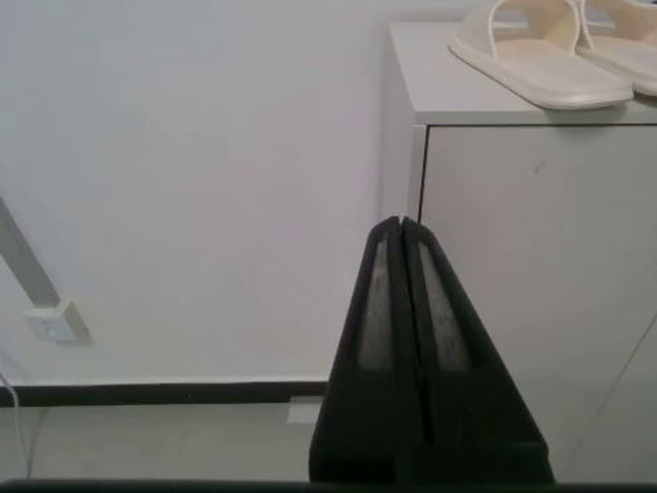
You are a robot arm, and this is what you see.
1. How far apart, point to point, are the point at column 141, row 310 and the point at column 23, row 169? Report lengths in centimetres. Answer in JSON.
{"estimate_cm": 23}
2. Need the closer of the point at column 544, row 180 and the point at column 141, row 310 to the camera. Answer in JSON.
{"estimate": "point at column 544, row 180"}
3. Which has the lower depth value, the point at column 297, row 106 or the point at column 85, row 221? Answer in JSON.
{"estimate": "point at column 297, row 106"}
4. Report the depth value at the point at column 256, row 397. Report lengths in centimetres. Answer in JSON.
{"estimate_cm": 76}
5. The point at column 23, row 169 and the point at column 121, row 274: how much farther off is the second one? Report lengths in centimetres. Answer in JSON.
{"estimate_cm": 9}
